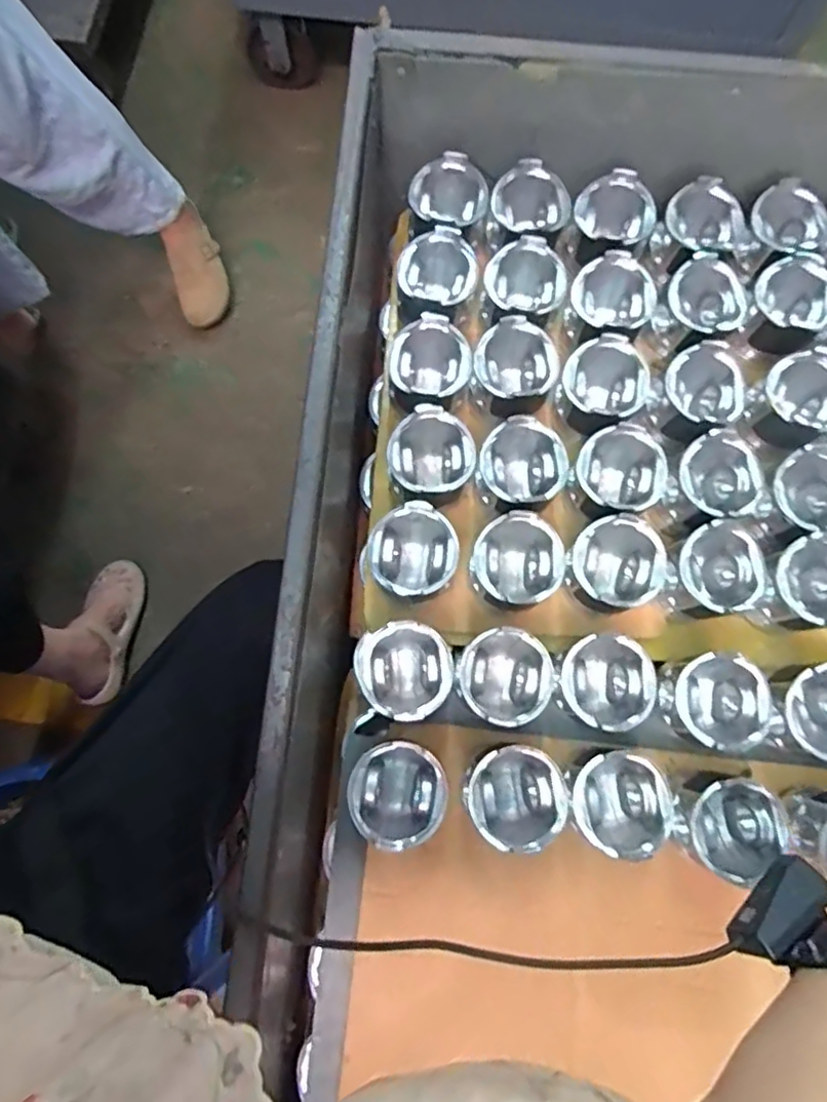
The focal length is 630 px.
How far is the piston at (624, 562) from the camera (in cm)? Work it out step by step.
Edge pixels: (568, 562), (668, 562)
Actual size ≈ 9.5 cm
Apparent size = 668 − 568 = 100 px
Distance from the camera = focal length × actual size ÷ apparent size = 630 × 9.5 ÷ 100 = 59.9 cm
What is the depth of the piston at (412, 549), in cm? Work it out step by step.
Edge pixels: (413, 500), (413, 599)
Actual size ≈ 9.6 cm
Apparent size = 599 − 500 = 99 px
Distance from the camera = focal length × actual size ÷ apparent size = 630 × 9.6 ÷ 99 = 61.1 cm
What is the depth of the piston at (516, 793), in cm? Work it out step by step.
Edge pixels: (517, 745), (518, 854)
Actual size ≈ 9.8 cm
Apparent size = √((518 − 517)² + (854 − 745)²) = 109 px
Distance from the camera = focal length × actual size ÷ apparent size = 630 × 9.8 ÷ 109 = 56.6 cm
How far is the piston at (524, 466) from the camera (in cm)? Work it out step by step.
Edge pixels: (478, 465), (569, 465)
Actual size ≈ 9.1 cm
Apparent size = 569 − 478 = 91 px
Distance from the camera = focal length × actual size ÷ apparent size = 630 × 9.1 ÷ 91 = 63.0 cm
